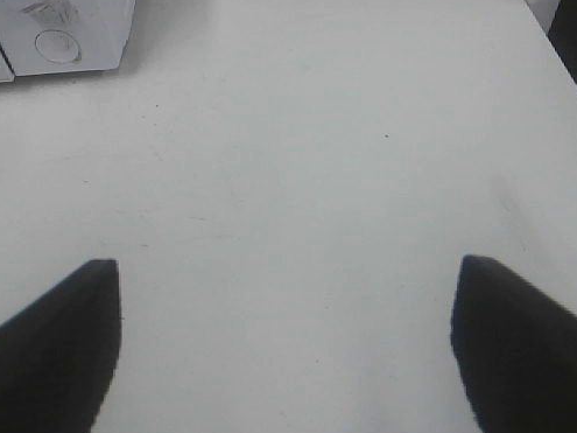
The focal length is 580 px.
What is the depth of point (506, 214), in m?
0.429
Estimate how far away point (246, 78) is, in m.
0.536
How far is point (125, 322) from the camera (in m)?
0.383
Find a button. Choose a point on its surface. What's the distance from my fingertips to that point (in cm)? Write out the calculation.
Where the fingertips would meet: at (287, 300), depth ~ 12.0 cm
Button: at (57, 47), depth ~ 50.2 cm
Forward = object depth - fingertip depth = 50.2 - 12.0 = 38.2 cm
Right of the fingertips ~ -19.6 cm
Down from the fingertips ~ -11.8 cm
Distance = sqrt(forward**2 + right**2 + down**2) = sqrt(38.2**2 + (-19.6)**2 + (-11.8)**2) = 44.5 cm
